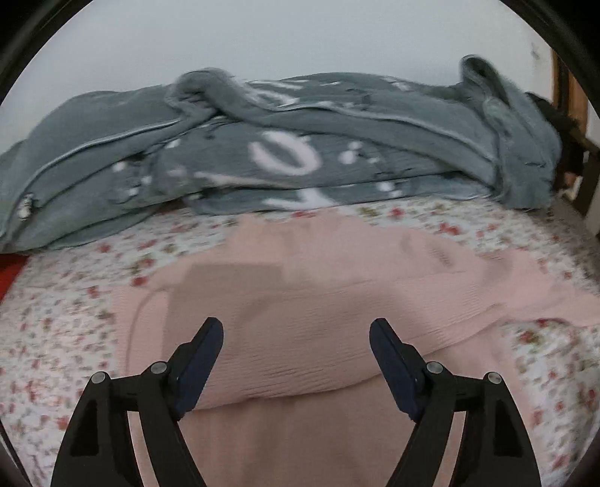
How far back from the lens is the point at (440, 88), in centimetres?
44.8 centimetres
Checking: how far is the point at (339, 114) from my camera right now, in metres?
0.293 metres
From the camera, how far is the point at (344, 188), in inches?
13.1 inches
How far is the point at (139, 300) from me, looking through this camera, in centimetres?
22.7 centimetres
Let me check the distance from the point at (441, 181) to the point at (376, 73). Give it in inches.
15.8 inches
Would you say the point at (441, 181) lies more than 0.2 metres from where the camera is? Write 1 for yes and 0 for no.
1
